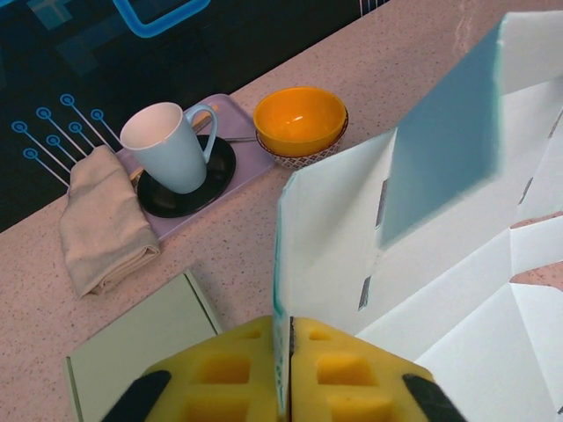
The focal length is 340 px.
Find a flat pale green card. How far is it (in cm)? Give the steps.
Pixel: (141, 343)
Edges: (71, 397), (206, 297)
Apparent size = sqrt((206 - 71)^2 + (397 - 297)^2) = 168 px
Actual size ≈ 15.4 cm
Distance from the camera = focal length * actual size / apparent size = 340 * 15.4 / 168 = 31.2 cm
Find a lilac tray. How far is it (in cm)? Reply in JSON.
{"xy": [251, 158], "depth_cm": 49.4}
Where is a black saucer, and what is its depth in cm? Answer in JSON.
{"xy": [180, 198], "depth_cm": 47.3}
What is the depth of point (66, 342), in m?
0.403
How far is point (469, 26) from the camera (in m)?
0.550
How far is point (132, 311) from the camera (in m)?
0.356
